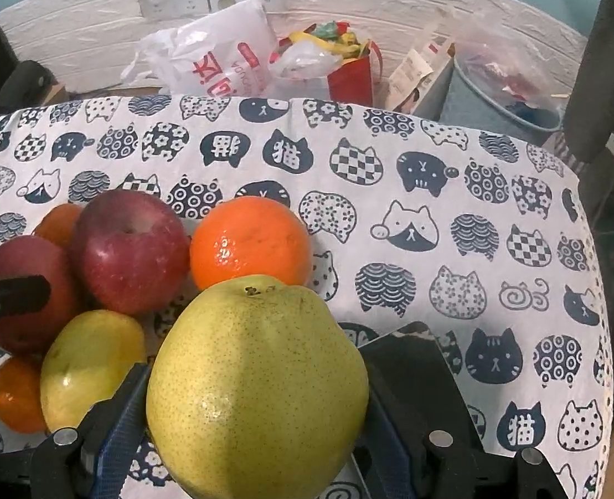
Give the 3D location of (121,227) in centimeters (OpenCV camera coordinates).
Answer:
(-9.4, -1.3, 15.7)

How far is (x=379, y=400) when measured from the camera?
0.09 meters

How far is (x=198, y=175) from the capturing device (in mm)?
239

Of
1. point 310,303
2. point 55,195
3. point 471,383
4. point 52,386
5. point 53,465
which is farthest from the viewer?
point 55,195

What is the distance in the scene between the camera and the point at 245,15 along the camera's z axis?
57.2cm

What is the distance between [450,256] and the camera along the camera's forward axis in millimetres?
224

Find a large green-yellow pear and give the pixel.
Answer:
[256, 402]

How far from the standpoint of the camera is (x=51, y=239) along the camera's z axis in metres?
0.17

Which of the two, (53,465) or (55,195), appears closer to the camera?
(53,465)

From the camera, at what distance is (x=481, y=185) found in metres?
0.24

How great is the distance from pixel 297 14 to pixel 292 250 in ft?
2.18

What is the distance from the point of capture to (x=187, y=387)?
0.248 feet

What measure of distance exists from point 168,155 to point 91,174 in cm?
7.1

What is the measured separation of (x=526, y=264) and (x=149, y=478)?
28.6 centimetres

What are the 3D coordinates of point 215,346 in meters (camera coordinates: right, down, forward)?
(-0.022, 0.024, 0.079)

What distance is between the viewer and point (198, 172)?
0.788 feet

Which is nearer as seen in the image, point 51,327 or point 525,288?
point 51,327

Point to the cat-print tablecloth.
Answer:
[461,236]

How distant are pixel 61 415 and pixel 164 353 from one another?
90mm
